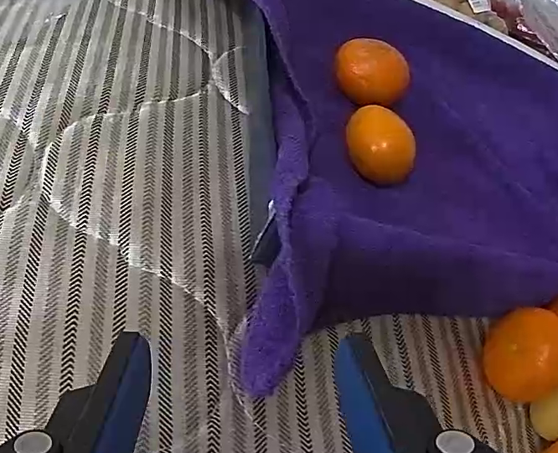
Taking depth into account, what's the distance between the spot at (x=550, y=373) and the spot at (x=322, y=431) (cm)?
10 centimetres
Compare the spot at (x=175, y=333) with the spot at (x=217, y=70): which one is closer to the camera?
the spot at (x=175, y=333)
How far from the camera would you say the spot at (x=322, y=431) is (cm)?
17 centimetres
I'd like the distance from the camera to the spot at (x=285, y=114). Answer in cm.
22 centimetres
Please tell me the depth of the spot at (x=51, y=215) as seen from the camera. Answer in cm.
18 centimetres
